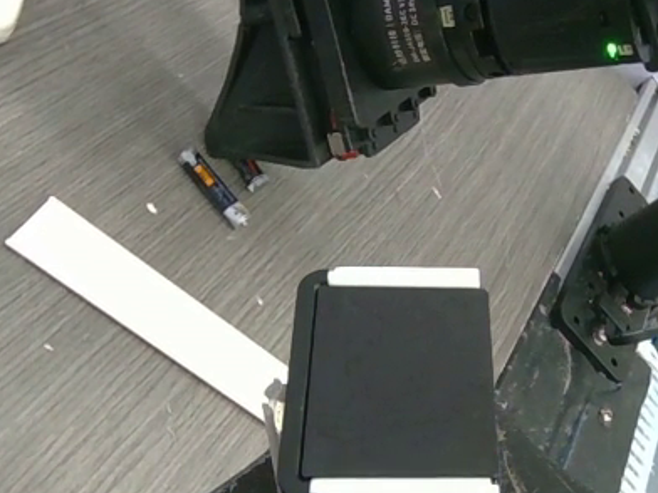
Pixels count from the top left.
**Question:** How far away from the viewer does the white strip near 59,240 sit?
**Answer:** 0.284 meters

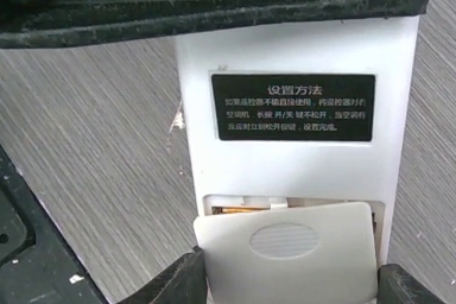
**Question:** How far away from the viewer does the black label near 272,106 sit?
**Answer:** 0.117 meters

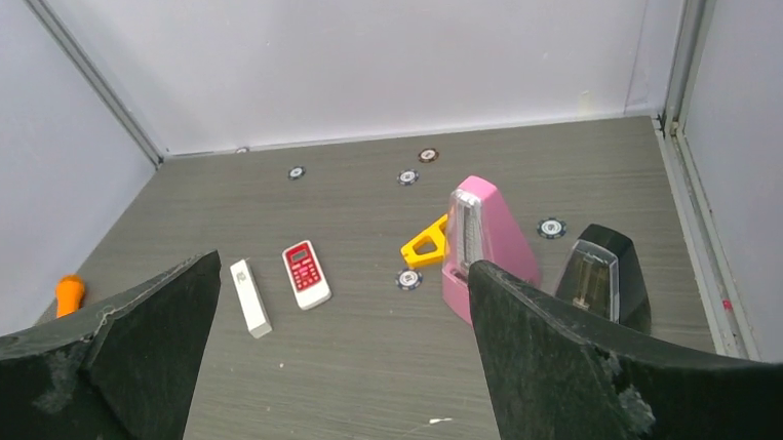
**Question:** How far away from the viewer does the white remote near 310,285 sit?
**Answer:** 0.702 meters

